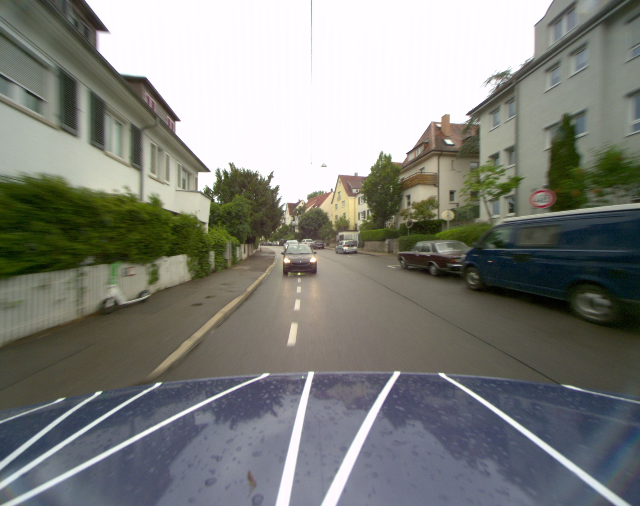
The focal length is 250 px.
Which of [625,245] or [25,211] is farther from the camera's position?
[625,245]

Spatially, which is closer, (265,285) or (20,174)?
(20,174)

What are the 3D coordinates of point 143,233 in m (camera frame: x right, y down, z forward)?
(-4.57, -0.51, 6.38)

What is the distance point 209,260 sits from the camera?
1070 cm

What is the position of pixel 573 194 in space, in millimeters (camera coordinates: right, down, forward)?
(7955, -1853, 8205)

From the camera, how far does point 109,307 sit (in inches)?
204

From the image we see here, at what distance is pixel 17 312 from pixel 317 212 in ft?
187

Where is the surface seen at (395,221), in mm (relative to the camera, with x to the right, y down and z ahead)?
(10007, -4248, 34013)

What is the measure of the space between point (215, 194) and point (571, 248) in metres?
26.0

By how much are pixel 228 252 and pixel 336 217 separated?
52.9m

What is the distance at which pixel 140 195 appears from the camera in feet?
31.0

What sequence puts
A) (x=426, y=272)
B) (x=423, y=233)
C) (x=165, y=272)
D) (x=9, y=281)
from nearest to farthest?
(x=9, y=281)
(x=165, y=272)
(x=426, y=272)
(x=423, y=233)

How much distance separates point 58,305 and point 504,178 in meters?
19.9

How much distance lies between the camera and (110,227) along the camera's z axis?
17.3 feet

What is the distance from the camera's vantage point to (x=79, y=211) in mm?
4502

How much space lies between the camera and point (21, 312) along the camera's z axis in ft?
12.4

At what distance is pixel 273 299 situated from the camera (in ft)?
25.2

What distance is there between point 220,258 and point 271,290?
513 centimetres

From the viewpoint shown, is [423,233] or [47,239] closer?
[47,239]

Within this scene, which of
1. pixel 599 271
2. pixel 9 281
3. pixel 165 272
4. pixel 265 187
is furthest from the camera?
pixel 265 187

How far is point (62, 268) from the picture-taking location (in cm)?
435

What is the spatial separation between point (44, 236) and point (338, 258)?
1906 centimetres

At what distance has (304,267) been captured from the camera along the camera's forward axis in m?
11.9
